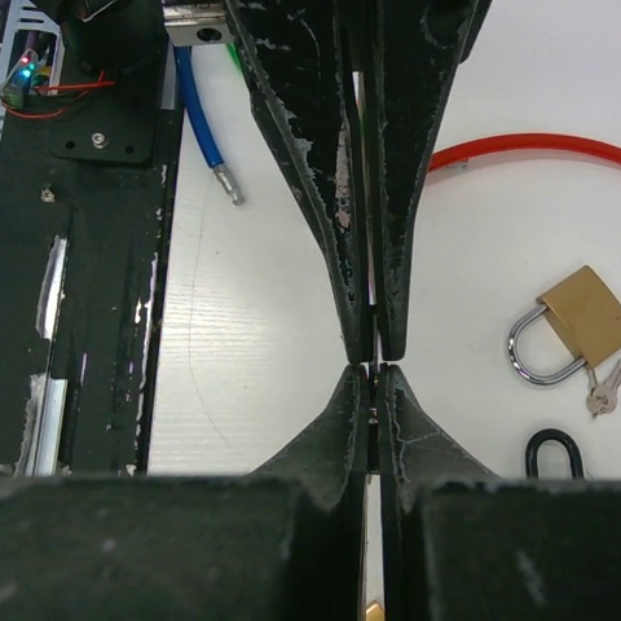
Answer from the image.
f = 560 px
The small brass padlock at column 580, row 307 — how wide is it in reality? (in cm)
6 centimetres
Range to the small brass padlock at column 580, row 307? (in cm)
42 centimetres
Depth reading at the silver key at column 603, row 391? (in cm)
42 centimetres
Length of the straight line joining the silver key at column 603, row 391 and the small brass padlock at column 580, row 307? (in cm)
7 centimetres
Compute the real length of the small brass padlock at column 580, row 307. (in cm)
10 centimetres
